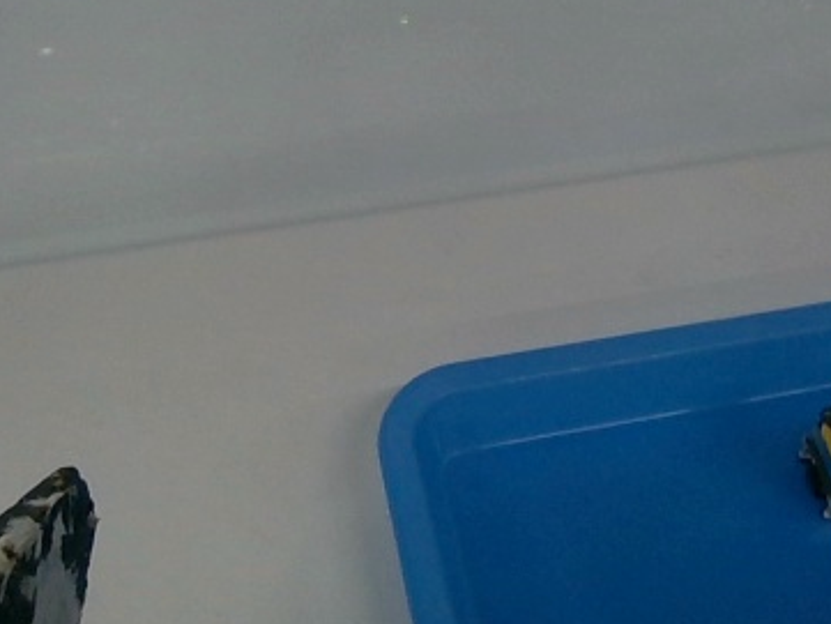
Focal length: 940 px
Question: If the goal is to get the shallow blue tray seen at <615, 539> farther from the photo's vertical midline, should I tap its right or left side?
A. left
B. right
Answer: A

Question: Suppose the picture is shown in a mirror. Does the shallow blue tray seen at <615, 539> then appear on the right?
A. yes
B. no
Answer: B

